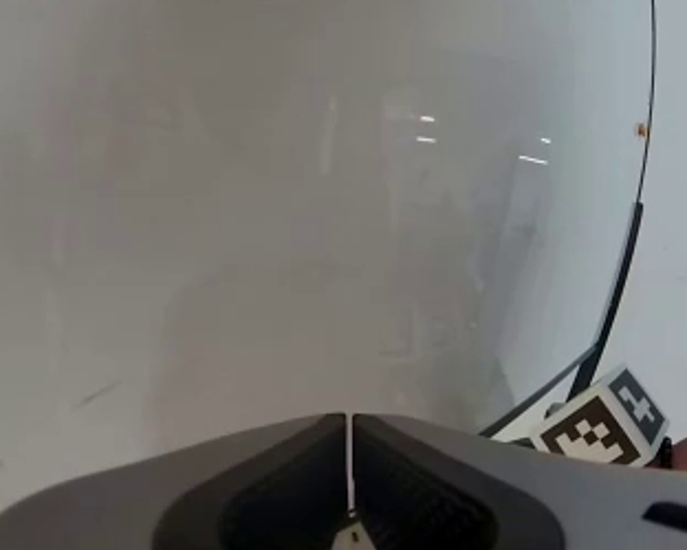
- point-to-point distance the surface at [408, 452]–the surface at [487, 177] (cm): 17.0
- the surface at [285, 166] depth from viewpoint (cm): 11.6
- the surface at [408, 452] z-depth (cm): 8.2
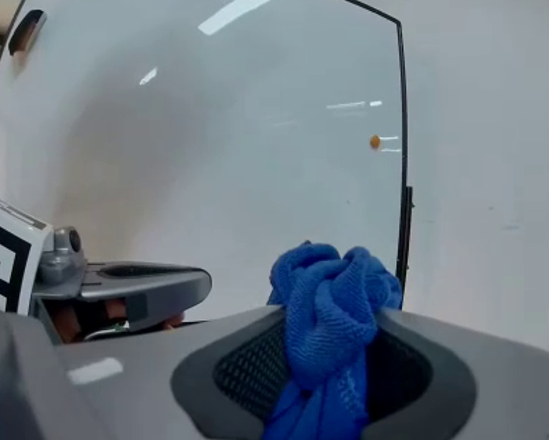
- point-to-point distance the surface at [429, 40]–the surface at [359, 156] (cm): 78.2
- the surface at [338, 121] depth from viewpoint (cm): 47.2
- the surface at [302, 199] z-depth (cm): 48.6
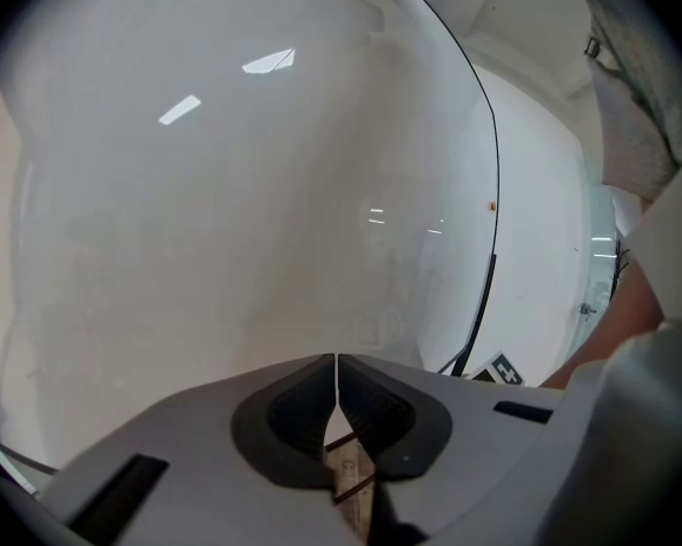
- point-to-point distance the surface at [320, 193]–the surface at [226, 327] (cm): 9.7
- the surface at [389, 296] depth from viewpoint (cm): 17.4
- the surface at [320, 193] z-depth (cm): 10.5
